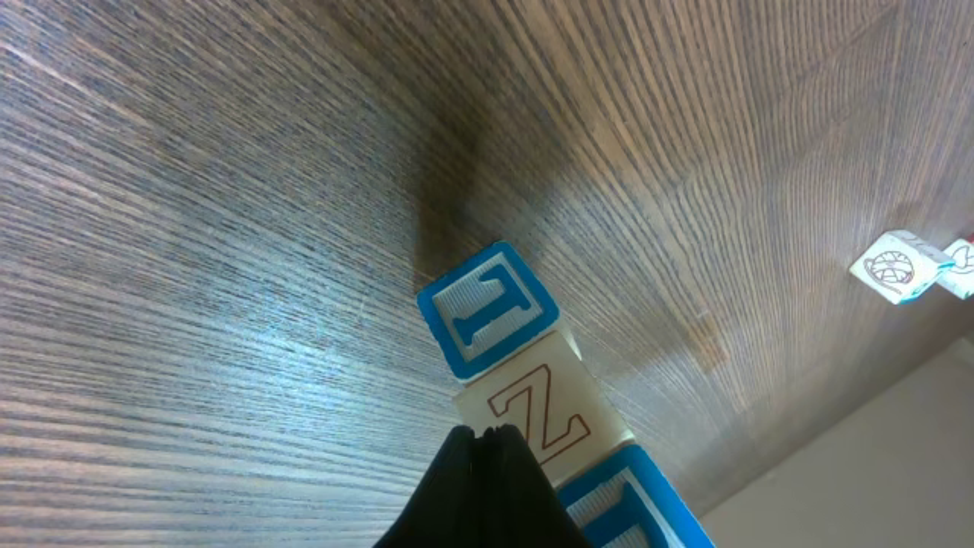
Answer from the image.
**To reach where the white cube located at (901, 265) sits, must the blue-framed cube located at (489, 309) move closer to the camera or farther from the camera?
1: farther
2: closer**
1: farther

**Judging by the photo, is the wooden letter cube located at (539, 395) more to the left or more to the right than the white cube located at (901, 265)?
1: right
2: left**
2: left

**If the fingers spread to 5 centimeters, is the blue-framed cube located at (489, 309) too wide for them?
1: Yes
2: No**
2: No

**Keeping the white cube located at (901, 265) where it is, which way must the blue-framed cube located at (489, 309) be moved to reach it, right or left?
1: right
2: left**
1: right

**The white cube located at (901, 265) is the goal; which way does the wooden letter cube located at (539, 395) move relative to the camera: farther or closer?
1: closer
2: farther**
2: farther

